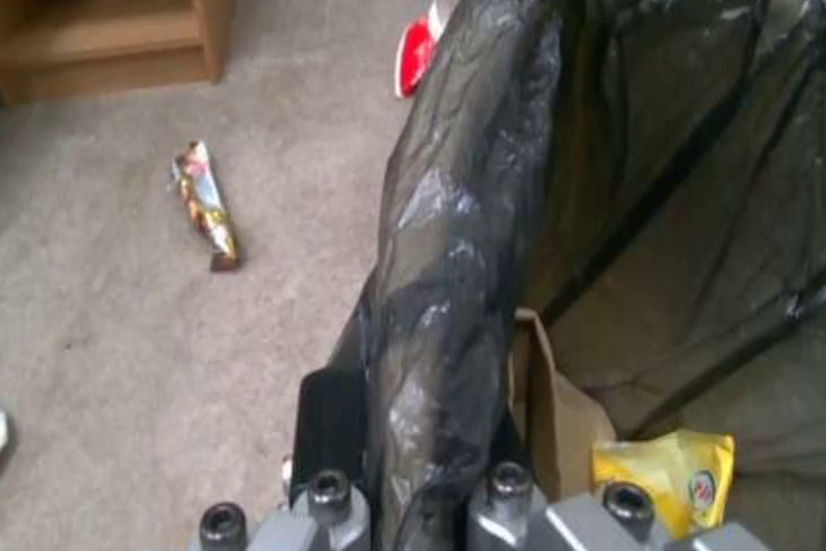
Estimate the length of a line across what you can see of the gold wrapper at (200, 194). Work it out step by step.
Real size ≈ 18.1 cm
Edge pixels: (186, 150), (227, 271)
Size in the image = √((227 - 186)² + (271 - 150)²) = 128 px
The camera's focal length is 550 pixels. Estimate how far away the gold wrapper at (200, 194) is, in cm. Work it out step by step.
Distance = focal length × real size / size in the image = 550 × 18.1 / 128 = 77.8 cm
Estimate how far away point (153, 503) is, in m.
0.576
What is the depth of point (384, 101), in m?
0.891
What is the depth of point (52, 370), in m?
0.672
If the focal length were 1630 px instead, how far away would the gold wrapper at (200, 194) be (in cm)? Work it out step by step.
Distance = focal length × real size / size in the image = 1630 × 18.1 / 128 = 230.5 cm
